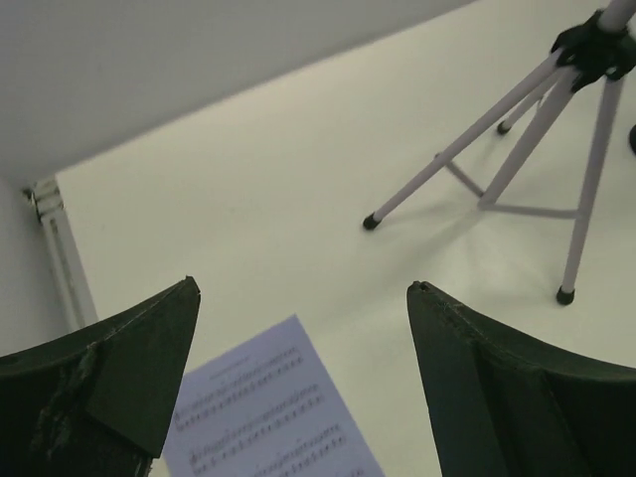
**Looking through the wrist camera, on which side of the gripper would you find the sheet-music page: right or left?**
left

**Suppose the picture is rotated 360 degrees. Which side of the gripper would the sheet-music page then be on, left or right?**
left

